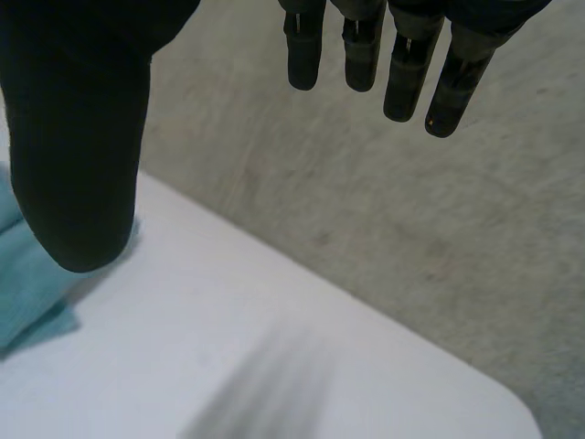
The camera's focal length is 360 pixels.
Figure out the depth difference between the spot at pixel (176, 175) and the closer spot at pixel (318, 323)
approximately 20.0 cm
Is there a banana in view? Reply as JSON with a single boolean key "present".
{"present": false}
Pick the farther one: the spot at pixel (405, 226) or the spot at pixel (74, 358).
the spot at pixel (405, 226)
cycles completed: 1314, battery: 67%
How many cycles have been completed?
1314 cycles have been completed.
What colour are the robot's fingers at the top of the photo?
Black
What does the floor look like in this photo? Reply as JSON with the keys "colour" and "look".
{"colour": "grey", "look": "mottled, like concrete"}
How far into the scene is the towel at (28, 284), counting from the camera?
approximately 32.3 cm
